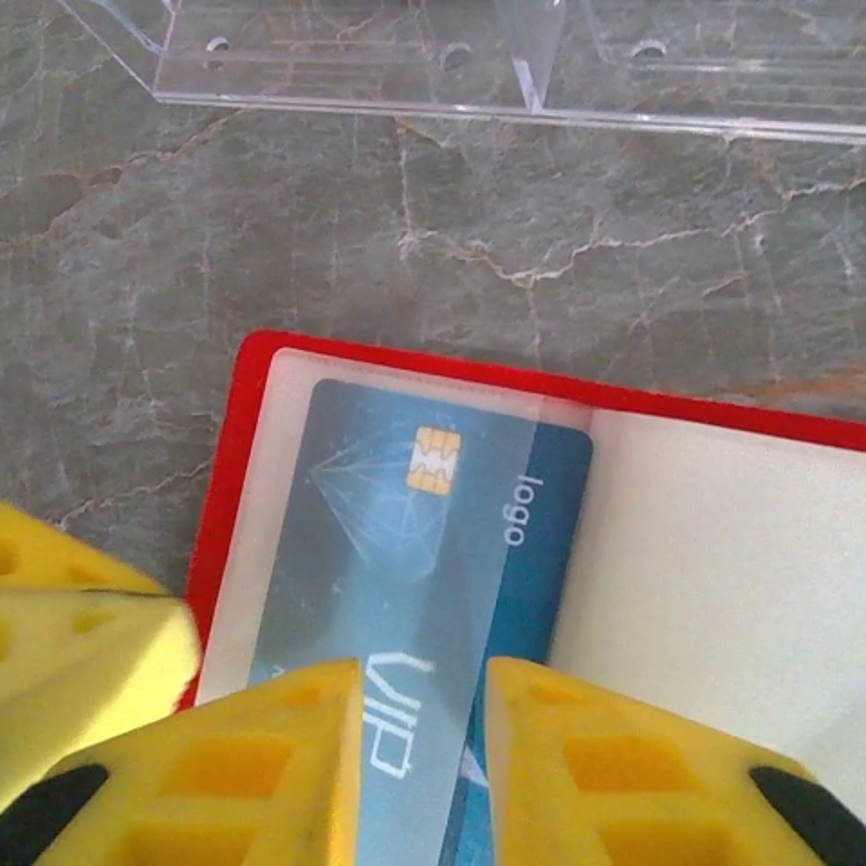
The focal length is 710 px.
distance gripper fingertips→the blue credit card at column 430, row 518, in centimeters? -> roughly 3.4 centimeters
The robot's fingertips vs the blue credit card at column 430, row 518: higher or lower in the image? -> lower
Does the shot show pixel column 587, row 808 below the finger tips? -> yes
